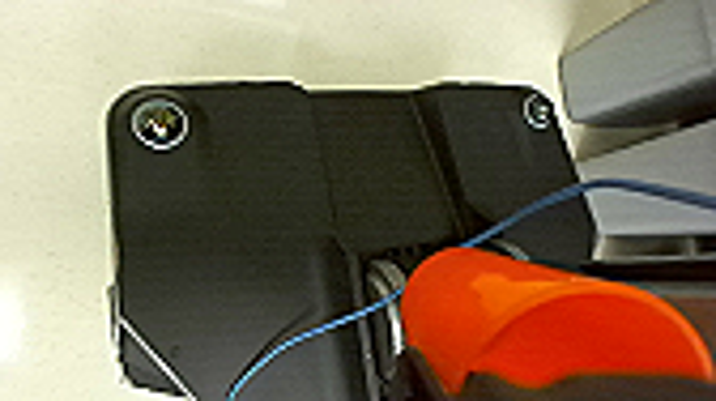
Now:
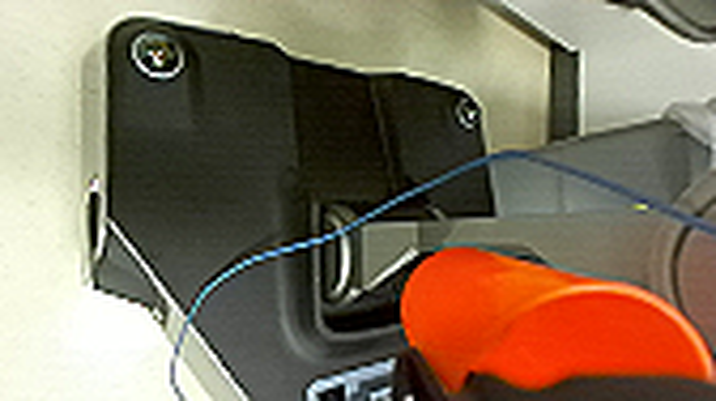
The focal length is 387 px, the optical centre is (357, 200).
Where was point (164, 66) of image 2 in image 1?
[167, 134]
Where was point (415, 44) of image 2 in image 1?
[465, 44]
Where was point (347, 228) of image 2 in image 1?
[393, 296]
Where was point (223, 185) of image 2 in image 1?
[246, 256]
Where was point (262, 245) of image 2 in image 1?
[296, 324]
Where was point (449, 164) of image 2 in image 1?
[524, 179]
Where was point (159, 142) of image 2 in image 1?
[170, 220]
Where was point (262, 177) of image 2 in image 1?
[290, 238]
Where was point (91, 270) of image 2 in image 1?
[122, 369]
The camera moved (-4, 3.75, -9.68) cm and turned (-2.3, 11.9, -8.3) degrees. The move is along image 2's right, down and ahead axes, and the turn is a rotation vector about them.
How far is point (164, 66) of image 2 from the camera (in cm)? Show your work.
Match in image 1: (167, 134)
Lens distortion: small
Corrected for the turn = (167, 134) rotated by (2.3, -11.9, 8.3) degrees = (67, 70)
Shift in x = 67 - 164 = -97 px
Pixels from centre = 67 - 357 = -290 px
Depth = (focal length × move right - pixels from centre × move ahead) / shift = (387 × (-4) - (-290) × (-9.68)) / (-97) = (-1548 - 2807.2) / (-97) = -4355.2 / (-97) = 44.9 cm
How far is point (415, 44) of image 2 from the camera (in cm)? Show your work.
Match in image 1: (465, 44)
Lens distortion: small
Corrected for the turn = (465, 44) rotated by (2.3, -11.9, 8.3) degrees = (405, 44)
Shift in x = 405 - 415 = -10 px
Pixels from centre = 405 - 357 = 48 px
Depth = (focal length × move right - pixels from centre × move ahead) / shift = (387 × (-4) - 48 × (-9.68)) / (-10) = (-1548 - (-464.64)) / (-10) = -1083.36 / (-10) = 108.3 cm
